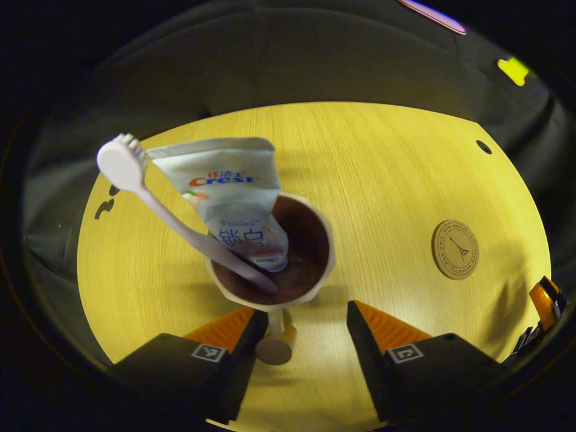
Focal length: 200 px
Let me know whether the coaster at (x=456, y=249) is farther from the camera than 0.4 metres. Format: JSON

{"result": false}

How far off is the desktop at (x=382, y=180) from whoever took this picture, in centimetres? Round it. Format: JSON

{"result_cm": 23}

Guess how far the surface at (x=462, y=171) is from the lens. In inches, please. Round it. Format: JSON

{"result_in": 9}

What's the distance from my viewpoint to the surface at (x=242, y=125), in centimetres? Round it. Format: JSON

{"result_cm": 31}

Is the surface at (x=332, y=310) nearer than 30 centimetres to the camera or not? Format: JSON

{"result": true}

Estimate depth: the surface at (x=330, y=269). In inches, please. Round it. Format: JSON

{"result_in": 4}

